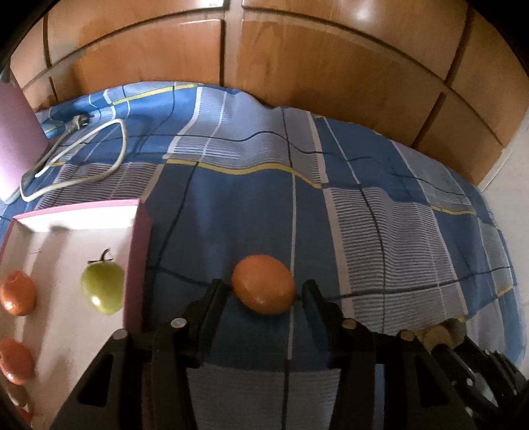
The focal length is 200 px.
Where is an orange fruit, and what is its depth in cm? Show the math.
Pixel: (264, 284)
Opposite edges: (234, 269), (294, 299)
Apparent size = √((294 − 234)² + (299 − 269)²) = 67 px
Physical size ≈ 3.9 cm
Depth = focal length × physical size / apparent size = 200 × 3.9 / 67 = 11.6 cm
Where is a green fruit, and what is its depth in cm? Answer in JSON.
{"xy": [102, 287], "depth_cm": 8.6}
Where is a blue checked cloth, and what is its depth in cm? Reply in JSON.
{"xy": [380, 215], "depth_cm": 17.4}
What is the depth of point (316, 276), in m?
0.14
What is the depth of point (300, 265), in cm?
14.2
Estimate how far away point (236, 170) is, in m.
0.18
